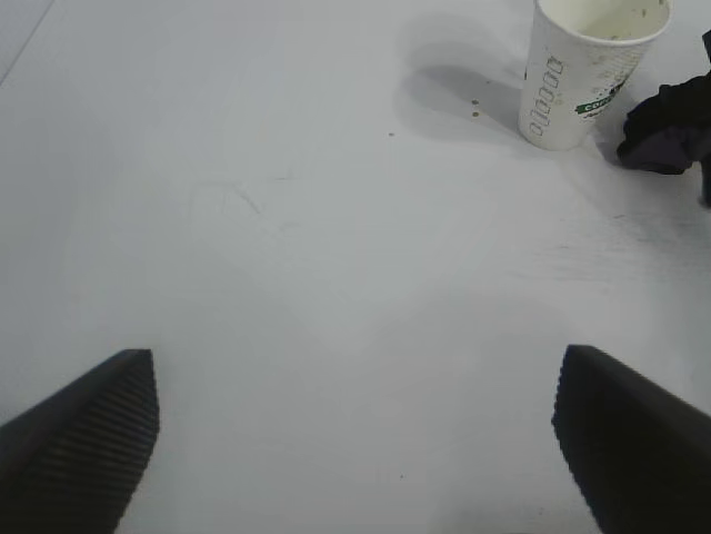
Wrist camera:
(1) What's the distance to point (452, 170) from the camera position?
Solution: 434mm
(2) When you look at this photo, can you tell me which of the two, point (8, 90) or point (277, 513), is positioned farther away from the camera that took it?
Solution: point (8, 90)
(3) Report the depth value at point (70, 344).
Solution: 371mm
